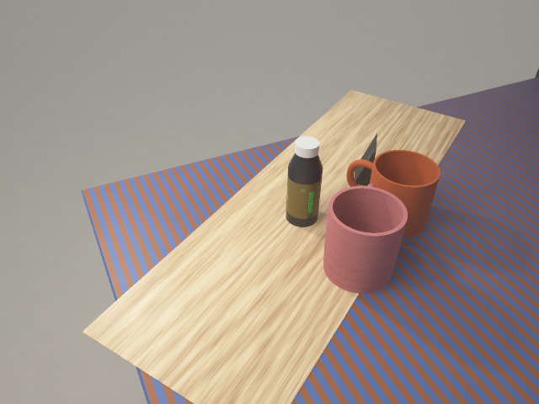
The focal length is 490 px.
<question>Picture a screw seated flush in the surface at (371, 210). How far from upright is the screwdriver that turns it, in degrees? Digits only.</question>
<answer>89</answer>
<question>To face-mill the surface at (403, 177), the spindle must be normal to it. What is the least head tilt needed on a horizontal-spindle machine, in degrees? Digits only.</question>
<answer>0</answer>
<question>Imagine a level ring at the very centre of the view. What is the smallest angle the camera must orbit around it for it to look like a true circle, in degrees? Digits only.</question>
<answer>51</answer>
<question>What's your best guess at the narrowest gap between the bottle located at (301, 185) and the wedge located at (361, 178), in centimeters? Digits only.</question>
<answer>9.0</answer>
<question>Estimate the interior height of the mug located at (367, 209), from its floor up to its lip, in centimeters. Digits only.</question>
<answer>9.1</answer>
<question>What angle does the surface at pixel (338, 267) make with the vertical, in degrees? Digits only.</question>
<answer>2</answer>
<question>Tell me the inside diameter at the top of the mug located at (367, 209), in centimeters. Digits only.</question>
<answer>7.8</answer>
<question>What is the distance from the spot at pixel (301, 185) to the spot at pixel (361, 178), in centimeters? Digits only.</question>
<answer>15.0</answer>
